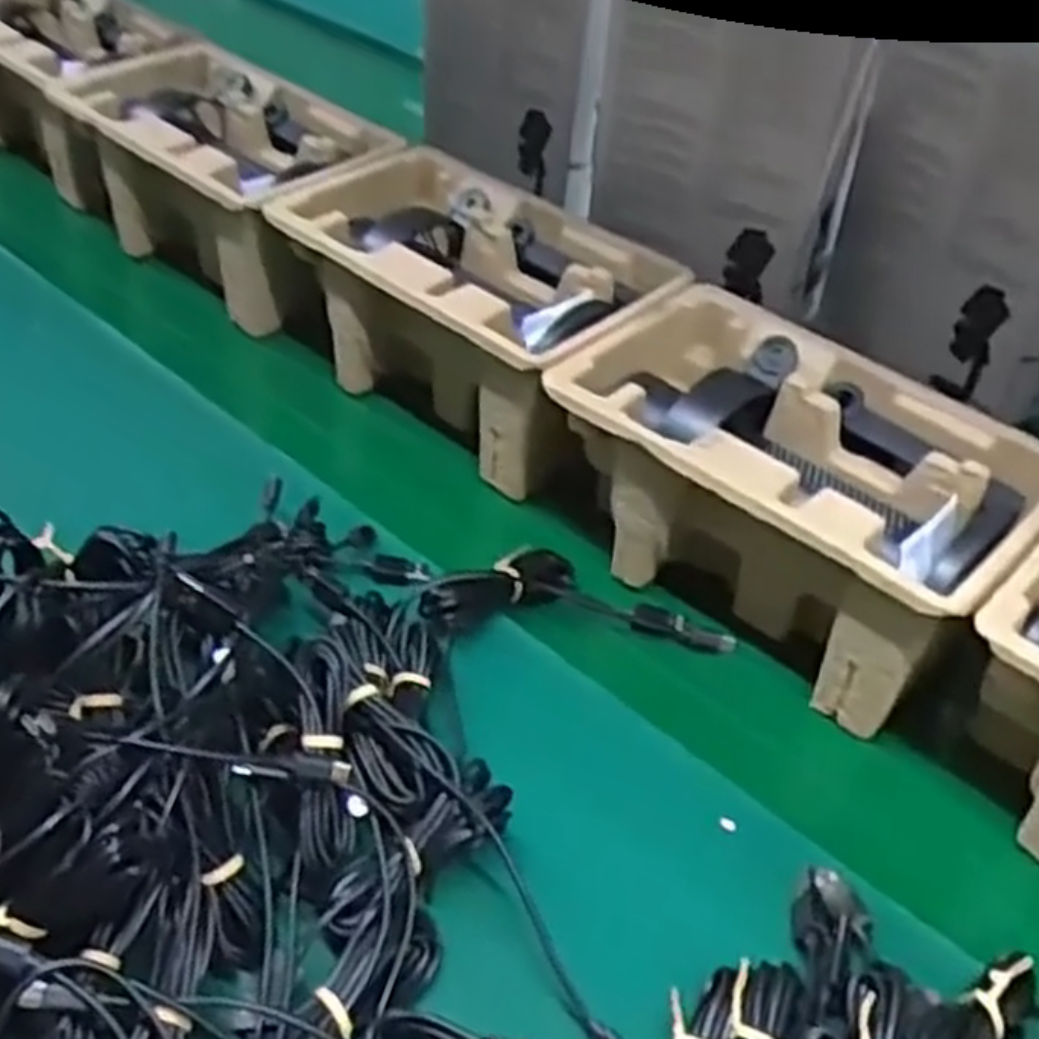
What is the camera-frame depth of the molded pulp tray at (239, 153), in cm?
80.9
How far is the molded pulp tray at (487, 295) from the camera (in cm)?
70.4
